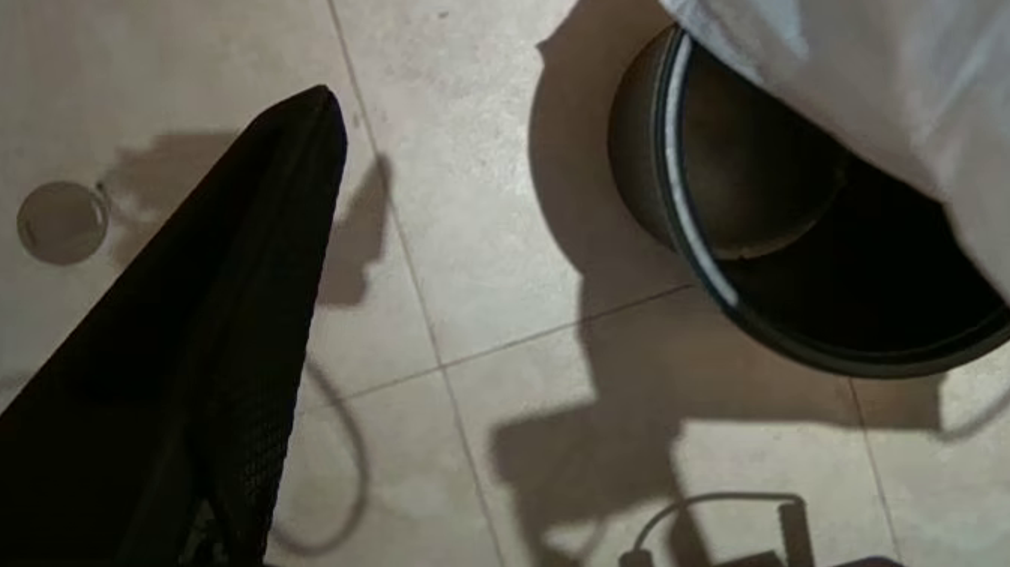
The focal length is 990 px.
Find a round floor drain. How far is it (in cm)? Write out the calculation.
Pixel: (62, 212)
Edge pixels: (18, 223), (107, 223)
Size in the image = 107 − 18 = 89 px
Real size ≈ 5.9 cm
Depth = focal length × real size / size in the image = 990 × 5.9 / 89 = 65.6 cm
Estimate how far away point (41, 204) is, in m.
0.690
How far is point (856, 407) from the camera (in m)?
0.796
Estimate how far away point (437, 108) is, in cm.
73.9
